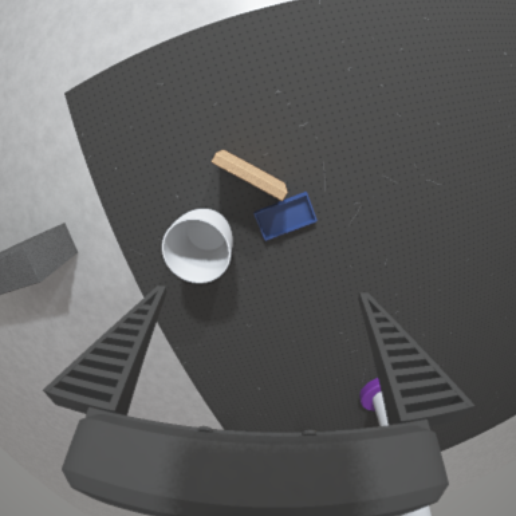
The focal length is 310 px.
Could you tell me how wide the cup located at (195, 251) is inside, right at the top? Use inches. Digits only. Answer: 3.1
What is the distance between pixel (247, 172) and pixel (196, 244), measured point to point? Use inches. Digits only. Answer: 5.6
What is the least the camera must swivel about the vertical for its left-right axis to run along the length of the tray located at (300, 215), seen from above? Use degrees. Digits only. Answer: 22
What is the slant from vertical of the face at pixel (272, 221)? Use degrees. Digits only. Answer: 90
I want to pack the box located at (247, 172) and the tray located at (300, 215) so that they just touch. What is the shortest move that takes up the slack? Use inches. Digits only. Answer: 0.6
